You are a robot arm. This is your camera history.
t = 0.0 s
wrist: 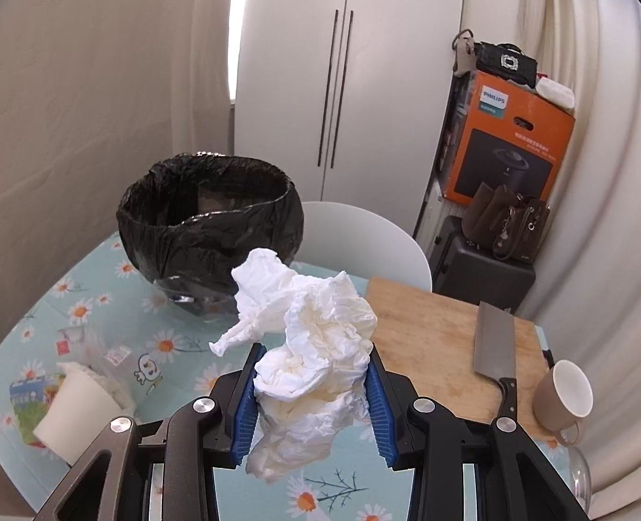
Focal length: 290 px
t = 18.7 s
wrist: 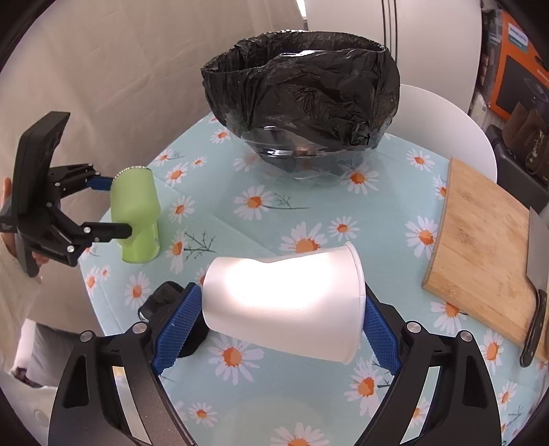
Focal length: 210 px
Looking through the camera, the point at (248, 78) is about 15.3 centimeters away.
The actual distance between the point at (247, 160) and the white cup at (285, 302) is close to 30.7 centimeters.
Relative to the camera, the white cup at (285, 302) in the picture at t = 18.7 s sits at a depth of 10.3 centimeters.
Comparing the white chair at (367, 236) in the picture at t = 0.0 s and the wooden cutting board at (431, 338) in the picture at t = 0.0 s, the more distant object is the white chair.
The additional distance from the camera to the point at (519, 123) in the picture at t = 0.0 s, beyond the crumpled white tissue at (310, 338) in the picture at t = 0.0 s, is 65.9 centimeters.
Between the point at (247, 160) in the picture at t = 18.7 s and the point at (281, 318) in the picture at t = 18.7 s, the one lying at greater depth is the point at (247, 160) in the picture at t = 18.7 s.
